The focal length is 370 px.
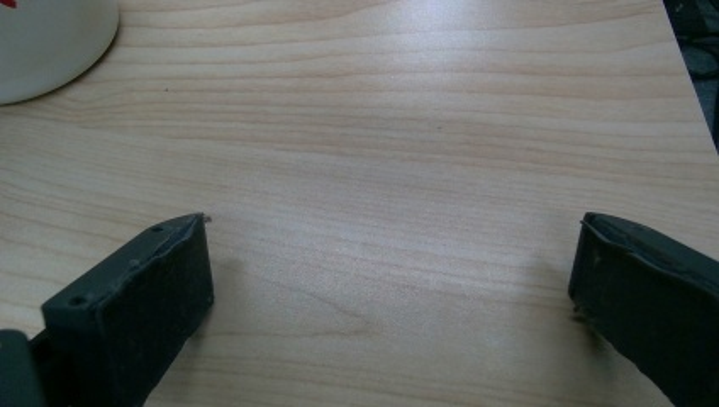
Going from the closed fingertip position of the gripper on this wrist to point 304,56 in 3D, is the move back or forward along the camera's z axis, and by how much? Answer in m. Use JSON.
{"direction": "forward", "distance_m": 0.023}

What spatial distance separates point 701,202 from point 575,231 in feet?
0.135

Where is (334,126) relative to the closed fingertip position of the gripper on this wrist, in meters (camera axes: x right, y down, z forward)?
(-0.017, -0.032, 0.010)

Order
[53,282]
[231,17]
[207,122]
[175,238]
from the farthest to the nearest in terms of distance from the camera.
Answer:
[231,17]
[207,122]
[53,282]
[175,238]

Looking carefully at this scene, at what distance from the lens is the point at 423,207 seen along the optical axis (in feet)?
0.360

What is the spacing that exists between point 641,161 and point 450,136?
0.061m

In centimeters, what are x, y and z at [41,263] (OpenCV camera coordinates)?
(-8.8, 1.7, 10.2)

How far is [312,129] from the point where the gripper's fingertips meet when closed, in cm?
4.0

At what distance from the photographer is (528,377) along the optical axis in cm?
9.0

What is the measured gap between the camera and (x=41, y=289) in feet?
0.324

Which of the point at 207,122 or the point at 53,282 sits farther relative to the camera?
the point at 207,122

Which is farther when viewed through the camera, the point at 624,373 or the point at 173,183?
the point at 173,183

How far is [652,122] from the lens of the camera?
123mm

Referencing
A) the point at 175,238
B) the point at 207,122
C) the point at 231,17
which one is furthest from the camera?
the point at 231,17

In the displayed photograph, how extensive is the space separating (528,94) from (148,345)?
5.18 inches

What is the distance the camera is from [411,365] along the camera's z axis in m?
0.091

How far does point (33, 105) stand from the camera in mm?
126

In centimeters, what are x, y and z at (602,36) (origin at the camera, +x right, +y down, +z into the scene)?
(9.4, -6.4, 14.1)

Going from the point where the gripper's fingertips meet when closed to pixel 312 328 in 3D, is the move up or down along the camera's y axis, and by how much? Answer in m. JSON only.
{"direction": "down", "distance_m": 0.026}

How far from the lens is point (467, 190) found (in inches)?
4.41

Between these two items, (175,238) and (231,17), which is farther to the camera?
(231,17)

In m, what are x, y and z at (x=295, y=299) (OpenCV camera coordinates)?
(-0.017, 0.026, 0.098)

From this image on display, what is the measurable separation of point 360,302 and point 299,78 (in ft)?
0.266

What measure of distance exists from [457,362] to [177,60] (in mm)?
137

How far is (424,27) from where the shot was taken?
143 mm

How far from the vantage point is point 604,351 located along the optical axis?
9.2cm

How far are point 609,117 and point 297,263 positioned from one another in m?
0.114
